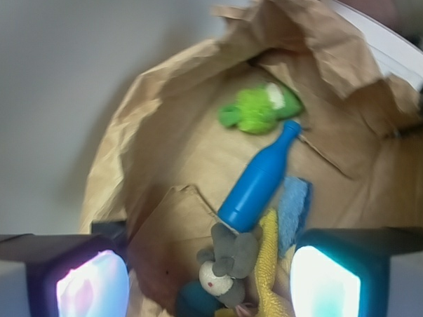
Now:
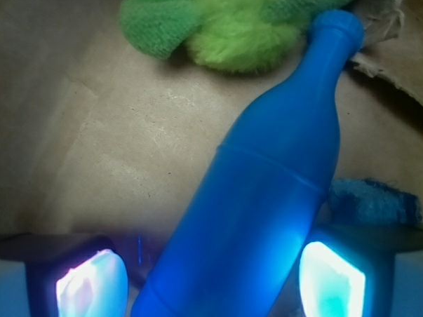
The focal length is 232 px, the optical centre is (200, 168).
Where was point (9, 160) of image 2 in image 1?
[172, 155]
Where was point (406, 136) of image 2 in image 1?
[315, 163]
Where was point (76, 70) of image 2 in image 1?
[197, 127]
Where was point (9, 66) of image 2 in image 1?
[177, 124]
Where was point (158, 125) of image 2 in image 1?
[223, 149]
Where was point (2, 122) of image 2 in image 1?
[172, 142]
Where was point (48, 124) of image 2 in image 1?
[186, 144]
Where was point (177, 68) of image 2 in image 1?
[232, 130]
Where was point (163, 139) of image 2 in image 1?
[224, 154]
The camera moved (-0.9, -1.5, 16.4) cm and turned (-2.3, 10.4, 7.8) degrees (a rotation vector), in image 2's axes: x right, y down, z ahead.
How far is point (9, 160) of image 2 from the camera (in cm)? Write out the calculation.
Same point in image 1: (172, 155)
Lens distortion: too large to triangulate
Depth by eye ≈ 7.9 cm
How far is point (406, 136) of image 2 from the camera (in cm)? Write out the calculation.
Same point in image 1: (315, 163)
Lens distortion: too large to triangulate
Depth by eye ≈ 8.2 cm
